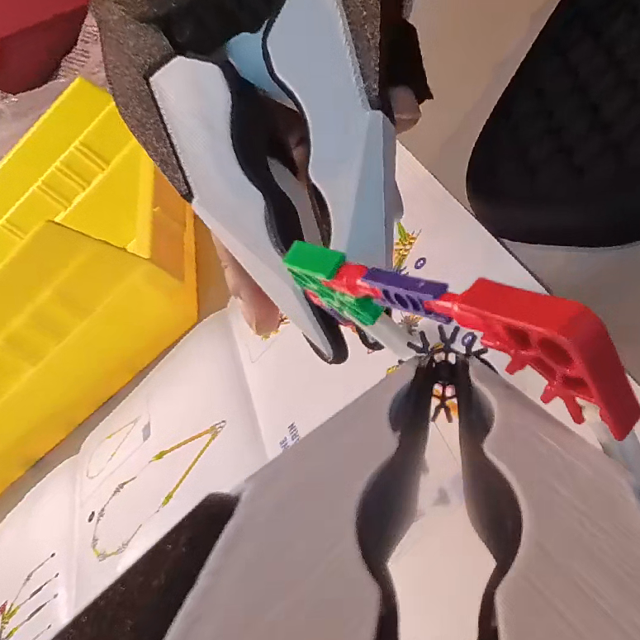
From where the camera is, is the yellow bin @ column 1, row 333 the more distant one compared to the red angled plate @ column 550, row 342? Yes
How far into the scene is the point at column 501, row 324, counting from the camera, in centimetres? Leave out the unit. 11.5
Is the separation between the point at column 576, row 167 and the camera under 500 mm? Yes
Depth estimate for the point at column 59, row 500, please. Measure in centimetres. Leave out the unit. 44.5
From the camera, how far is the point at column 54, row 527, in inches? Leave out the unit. 16.7
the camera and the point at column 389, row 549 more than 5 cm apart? Yes
